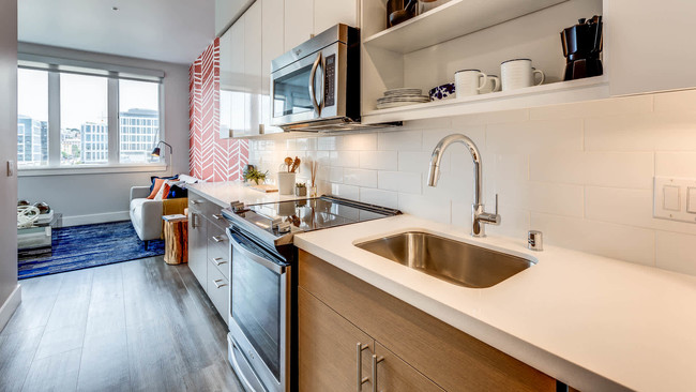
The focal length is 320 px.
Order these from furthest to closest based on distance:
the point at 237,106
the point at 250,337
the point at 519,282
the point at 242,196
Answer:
the point at 237,106, the point at 242,196, the point at 250,337, the point at 519,282

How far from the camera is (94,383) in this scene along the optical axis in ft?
5.47

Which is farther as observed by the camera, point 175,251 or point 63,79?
point 63,79

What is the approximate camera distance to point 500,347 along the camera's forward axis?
23.0 inches

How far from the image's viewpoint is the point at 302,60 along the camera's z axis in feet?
5.43

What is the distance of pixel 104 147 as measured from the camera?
18.2 ft

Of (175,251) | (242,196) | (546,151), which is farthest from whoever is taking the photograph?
(175,251)

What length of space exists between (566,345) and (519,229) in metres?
0.72

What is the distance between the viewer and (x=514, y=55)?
1184mm

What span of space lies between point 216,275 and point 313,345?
1330mm

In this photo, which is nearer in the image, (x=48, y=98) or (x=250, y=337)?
(x=250, y=337)

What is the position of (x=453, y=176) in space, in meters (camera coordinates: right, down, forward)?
(0.45, -0.08, 1.39)

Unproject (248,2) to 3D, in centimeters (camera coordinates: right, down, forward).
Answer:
(-76, -147, 247)

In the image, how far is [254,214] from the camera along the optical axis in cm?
164

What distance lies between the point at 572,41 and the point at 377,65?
2.69ft

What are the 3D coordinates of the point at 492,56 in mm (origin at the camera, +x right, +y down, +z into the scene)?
(555, -539, 1249)

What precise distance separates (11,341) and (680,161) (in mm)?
3342

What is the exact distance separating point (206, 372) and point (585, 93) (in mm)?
2071

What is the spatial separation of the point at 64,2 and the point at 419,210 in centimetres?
448

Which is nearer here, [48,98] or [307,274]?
[307,274]

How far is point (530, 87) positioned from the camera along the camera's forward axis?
2.83 ft

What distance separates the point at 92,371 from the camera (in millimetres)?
1764

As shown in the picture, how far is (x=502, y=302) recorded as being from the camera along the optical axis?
0.68 m
